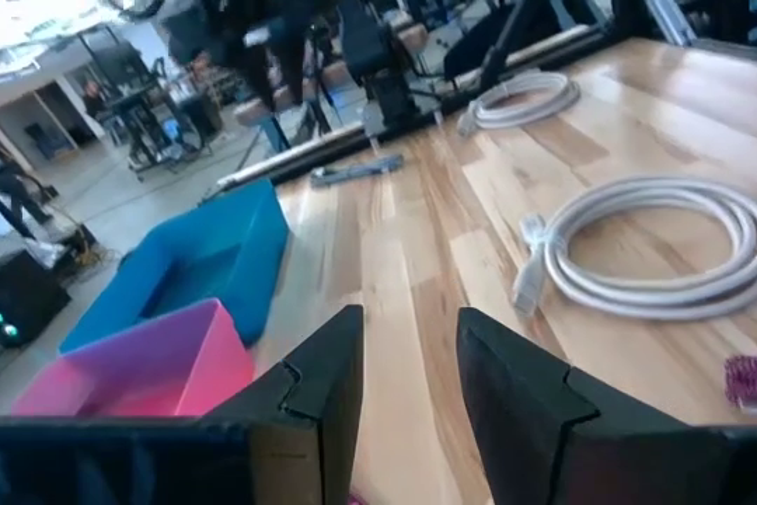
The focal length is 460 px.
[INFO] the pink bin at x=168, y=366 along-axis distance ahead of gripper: 9.8 inches
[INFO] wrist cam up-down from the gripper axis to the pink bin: down: 6.9 inches
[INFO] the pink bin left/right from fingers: left: 7.6 inches
